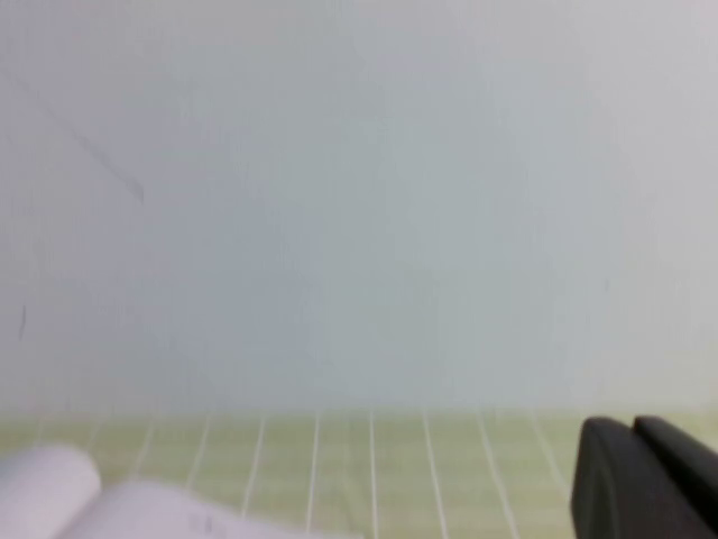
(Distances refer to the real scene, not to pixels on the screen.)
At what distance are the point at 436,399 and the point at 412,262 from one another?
13.2 cm

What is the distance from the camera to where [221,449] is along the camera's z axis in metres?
0.564

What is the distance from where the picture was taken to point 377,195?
1.760 feet

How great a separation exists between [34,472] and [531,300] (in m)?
0.393

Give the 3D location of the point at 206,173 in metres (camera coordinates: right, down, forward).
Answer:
(-0.117, -0.087, 0.534)

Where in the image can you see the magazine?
[67, 494]

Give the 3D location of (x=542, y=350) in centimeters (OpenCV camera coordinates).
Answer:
(15.9, 5.7, 58.4)

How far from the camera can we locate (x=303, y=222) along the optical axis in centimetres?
54.6

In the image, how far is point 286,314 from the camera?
579 mm

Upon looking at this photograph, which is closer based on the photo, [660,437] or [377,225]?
[660,437]

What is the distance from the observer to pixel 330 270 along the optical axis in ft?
1.844

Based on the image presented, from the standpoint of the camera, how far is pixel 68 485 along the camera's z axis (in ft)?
1.535

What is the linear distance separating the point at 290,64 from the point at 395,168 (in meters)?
0.110

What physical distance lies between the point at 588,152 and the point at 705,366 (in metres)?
0.220

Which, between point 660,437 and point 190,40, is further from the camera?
point 190,40

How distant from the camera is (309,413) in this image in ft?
2.013

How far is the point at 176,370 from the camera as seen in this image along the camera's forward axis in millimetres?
602

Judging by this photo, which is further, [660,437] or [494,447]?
[494,447]
